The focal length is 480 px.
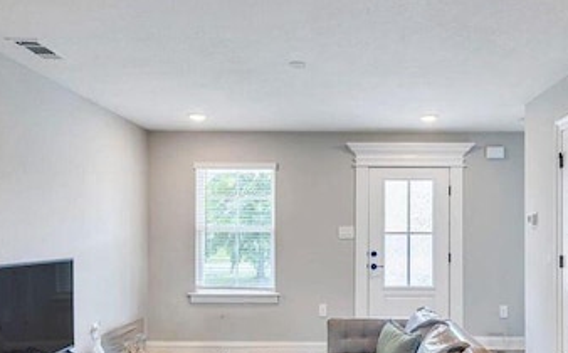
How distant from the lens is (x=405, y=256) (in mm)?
4981

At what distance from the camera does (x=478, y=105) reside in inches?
161

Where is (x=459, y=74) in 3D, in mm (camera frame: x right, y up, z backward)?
(1220, 691, -3335)

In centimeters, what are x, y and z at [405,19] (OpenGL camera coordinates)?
(63, 79, -254)

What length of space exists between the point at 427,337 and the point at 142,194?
11.5 ft

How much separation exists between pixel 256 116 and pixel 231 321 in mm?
2150

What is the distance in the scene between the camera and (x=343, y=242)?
5.07m

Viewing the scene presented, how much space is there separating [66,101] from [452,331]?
3257 mm

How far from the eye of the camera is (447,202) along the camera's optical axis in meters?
5.00

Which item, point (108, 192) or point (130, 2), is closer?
point (130, 2)

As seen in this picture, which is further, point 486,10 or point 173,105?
point 173,105

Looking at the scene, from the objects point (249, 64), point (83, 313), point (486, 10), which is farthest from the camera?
point (83, 313)

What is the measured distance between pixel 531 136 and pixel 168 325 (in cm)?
400

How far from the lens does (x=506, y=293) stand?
4.84 metres

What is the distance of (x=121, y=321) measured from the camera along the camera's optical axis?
459cm

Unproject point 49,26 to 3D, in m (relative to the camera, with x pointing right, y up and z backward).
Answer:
(-1.22, 0.78, -2.86)

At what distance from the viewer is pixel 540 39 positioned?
273 cm

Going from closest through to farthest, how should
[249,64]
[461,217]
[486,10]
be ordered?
[486,10] → [249,64] → [461,217]

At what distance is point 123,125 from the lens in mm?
4891

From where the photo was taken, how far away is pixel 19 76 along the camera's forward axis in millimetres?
3482

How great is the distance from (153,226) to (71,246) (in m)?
1.47

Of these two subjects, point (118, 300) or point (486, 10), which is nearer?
point (486, 10)

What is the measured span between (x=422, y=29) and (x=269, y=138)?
2806mm
